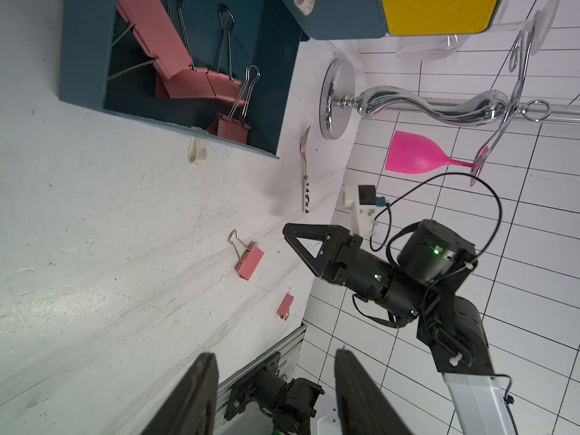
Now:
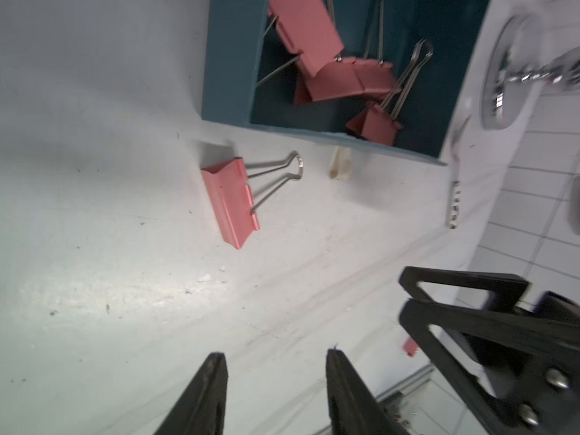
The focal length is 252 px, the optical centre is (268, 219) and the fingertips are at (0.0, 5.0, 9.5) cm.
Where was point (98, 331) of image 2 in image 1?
out of view
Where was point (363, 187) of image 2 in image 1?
[226, 174]
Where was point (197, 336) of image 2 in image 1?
[63, 308]
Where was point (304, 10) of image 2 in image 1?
[155, 22]
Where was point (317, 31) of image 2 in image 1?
[168, 42]
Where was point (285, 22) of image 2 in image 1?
[141, 30]
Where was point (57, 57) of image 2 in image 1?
out of view
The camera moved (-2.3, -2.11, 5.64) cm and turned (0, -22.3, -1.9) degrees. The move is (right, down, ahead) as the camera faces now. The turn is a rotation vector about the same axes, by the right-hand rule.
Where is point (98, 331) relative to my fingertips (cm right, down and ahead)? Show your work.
Same point in image 1: out of view, so can't triangulate
Depth by eye ~ 14.8 cm
Right of the camera ~ -10.0 cm
Down from the camera ~ 6.2 cm
Offset = (right, down, depth) - fingertips = (-10.0, 6.2, 14.8) - (0.0, 5.0, 9.5) = (-10.0, 1.2, 5.3) cm
Would closing now pinch that exact spot? no
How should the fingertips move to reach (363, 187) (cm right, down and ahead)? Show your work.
Same point in image 1: (226, 174)
Lens distortion: small
Corrected for the turn = (226, 174) rotated by (0, 22.3, 1.9) degrees = (327, 174)
Disparity in x = 327 - 363 = -36 px
Pixels from centre = 327 - 268 = 59 px
Depth = (focal length * move right - pixels from centre * move ahead) / disparity = (252 * (-2.3) - 59 * 5.64) / (-36) = (-579.6 - 332.76) / (-36) = -912.36 / (-36) = 25.3 cm
Right of the camera ~ 9.6 cm
Down from the camera ~ -3.0 cm
Offset = (right, down, depth) - fingertips = (9.6, -3.0, 25.3) - (0.0, 5.0, 9.5) = (9.6, -8.0, 15.8) cm
Would closing now pinch that exact spot? no
